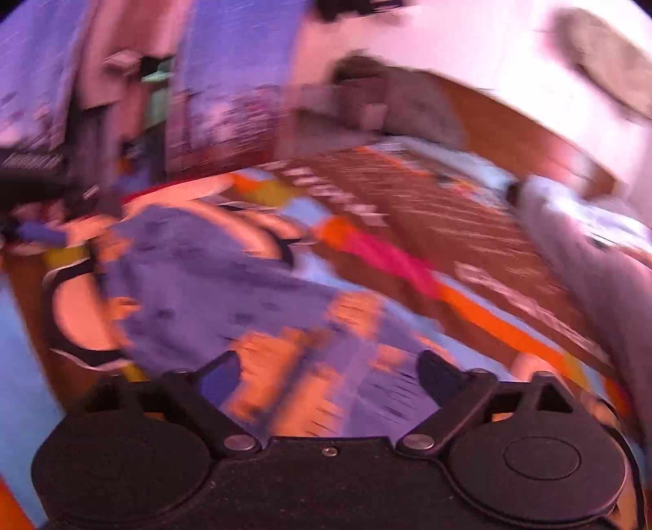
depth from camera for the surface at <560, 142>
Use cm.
127.5 centimeters.
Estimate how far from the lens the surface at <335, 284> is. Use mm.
I'd estimate 347 millimeters.
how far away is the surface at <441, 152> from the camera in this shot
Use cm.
Roughly 132.4 centimeters from the viewpoint.
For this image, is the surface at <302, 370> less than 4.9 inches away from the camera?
nope
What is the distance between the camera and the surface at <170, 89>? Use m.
0.654 meters.
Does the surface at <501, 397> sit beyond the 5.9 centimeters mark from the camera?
yep
